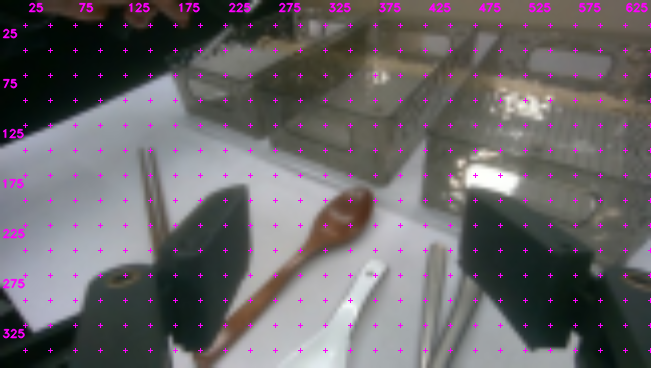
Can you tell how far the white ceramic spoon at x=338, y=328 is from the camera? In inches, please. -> 8.3
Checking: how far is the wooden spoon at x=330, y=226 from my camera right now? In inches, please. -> 10.7
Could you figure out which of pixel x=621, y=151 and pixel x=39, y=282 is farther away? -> pixel x=621, y=151
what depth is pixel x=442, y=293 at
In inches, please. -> 9.2
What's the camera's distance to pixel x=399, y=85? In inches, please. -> 18.9
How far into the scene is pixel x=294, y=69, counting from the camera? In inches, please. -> 15.6
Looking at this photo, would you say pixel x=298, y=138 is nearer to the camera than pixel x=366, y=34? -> yes
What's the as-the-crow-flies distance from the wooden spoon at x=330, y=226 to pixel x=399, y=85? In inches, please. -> 11.5
